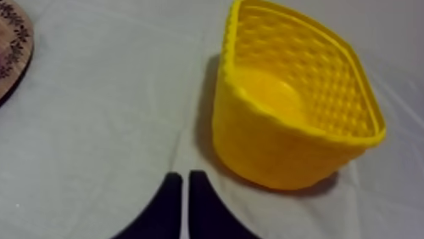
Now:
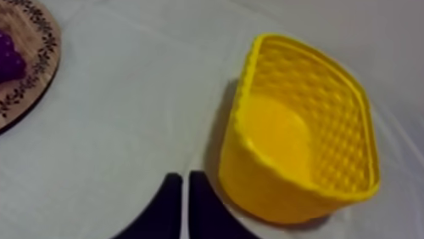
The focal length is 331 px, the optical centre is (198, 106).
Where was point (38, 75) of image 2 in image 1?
[12, 64]
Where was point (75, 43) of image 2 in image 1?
[49, 34]
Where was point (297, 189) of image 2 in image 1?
[302, 137]
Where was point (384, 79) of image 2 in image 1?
[367, 47]
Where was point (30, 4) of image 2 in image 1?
[1, 1]
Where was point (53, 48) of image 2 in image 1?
[26, 38]
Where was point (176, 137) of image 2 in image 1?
[163, 113]
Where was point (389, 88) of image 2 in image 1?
[373, 55]
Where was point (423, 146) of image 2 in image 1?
[417, 107]
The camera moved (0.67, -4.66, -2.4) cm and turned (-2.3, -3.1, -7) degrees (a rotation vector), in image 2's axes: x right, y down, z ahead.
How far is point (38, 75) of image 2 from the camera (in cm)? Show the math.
In image 1: (12, 64)
Lens distortion: too large to triangulate
Estimated depth ≈ 35.9 cm
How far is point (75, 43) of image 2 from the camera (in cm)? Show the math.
In image 1: (49, 34)
Lens distortion: too large to triangulate
Estimated depth ≈ 42.2 cm
